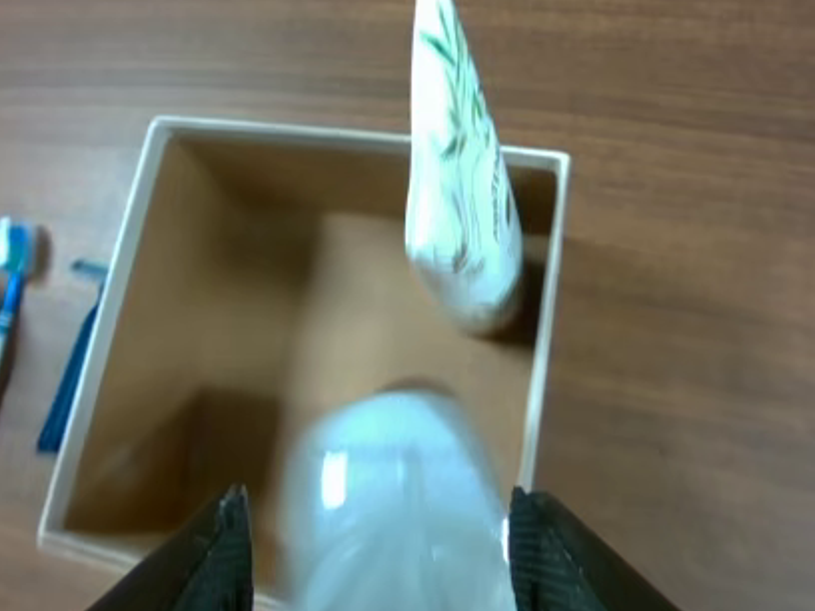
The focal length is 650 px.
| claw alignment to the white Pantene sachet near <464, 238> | Right 1.8 centimeters and up 0.6 centimeters |
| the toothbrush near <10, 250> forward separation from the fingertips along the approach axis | 29.3 centimeters |
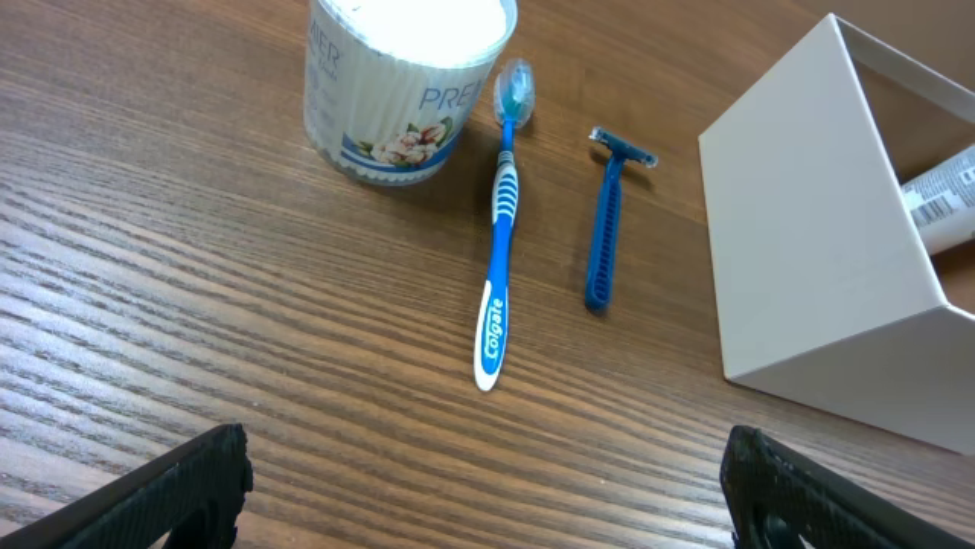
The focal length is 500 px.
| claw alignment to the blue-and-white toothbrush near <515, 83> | Right 1.5 centimeters and up 4.8 centimeters |
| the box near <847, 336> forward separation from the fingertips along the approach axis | 10.1 centimeters |
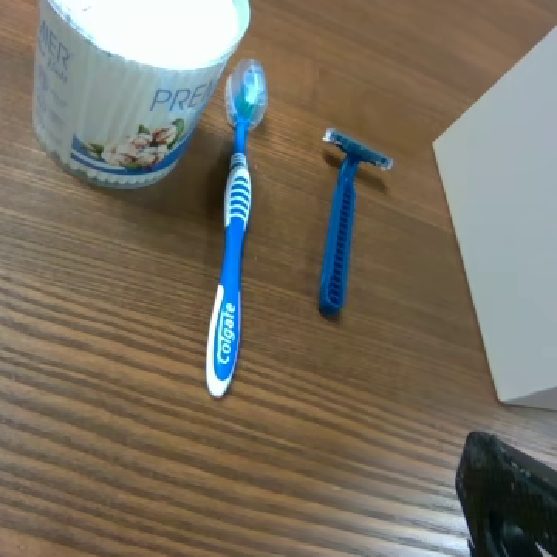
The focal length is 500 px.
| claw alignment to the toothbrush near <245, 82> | Right 1.3 centimeters and up 4.9 centimeters |
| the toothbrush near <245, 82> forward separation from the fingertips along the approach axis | 22.0 centimeters |
